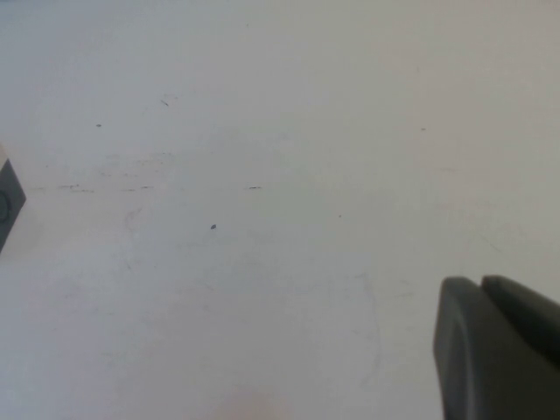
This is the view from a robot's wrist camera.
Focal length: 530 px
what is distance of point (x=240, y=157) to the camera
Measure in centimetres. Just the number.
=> 40.0
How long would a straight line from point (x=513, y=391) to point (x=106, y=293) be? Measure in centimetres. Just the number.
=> 27.2
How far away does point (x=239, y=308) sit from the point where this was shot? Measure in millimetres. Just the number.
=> 291
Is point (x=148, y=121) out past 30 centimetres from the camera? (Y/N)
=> Y
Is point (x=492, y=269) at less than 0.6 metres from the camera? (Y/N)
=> Y
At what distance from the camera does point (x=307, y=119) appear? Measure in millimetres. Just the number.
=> 431
